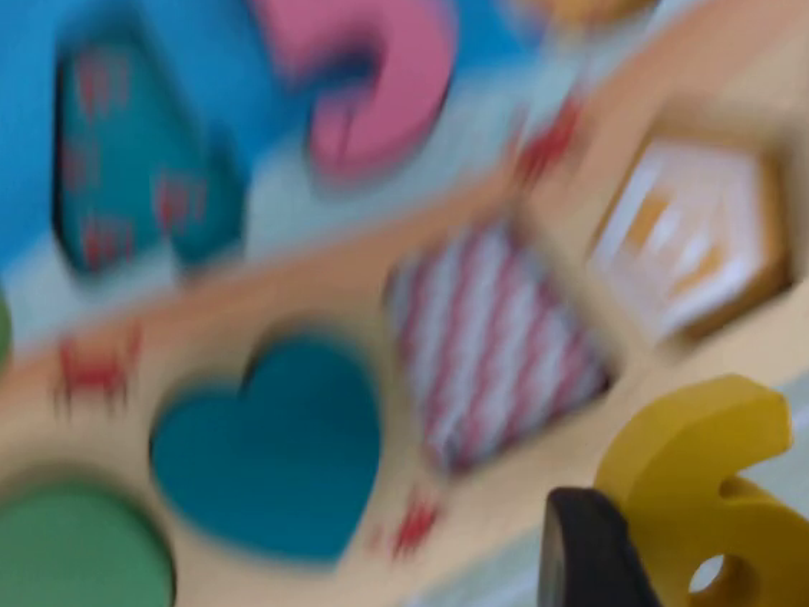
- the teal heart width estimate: 4.1 cm
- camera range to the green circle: 15.4 cm
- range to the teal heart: 15.9 cm
